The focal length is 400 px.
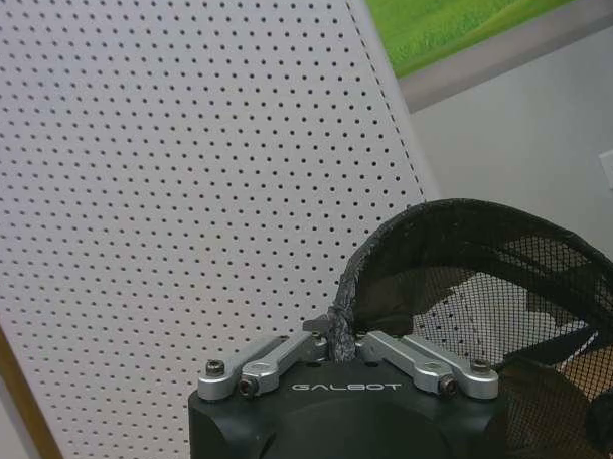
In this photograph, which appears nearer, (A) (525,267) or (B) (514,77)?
(A) (525,267)

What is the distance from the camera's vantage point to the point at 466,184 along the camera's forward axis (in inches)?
35.92

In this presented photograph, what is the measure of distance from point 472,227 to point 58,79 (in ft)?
1.511

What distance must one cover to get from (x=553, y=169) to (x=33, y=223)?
0.985 m

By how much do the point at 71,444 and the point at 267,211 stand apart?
37.9cm

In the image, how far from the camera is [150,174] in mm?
448

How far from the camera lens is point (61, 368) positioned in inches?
18.81

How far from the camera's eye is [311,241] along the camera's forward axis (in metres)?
0.438

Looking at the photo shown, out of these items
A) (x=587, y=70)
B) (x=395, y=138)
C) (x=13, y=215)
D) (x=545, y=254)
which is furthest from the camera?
(x=587, y=70)

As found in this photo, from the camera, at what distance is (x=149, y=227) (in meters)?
0.453

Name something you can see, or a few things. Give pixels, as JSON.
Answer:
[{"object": "trash bin", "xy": [473, 281]}]

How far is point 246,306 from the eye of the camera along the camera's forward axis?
45.0 cm

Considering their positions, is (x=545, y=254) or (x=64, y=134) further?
(x=64, y=134)

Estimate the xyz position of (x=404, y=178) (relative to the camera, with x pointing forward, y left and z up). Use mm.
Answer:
(426, -105, 55)

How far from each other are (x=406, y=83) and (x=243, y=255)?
0.648 meters

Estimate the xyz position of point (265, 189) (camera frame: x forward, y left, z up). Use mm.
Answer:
(438, 45, 44)

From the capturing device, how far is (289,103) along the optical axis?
429mm

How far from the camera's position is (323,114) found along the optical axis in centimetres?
42.7
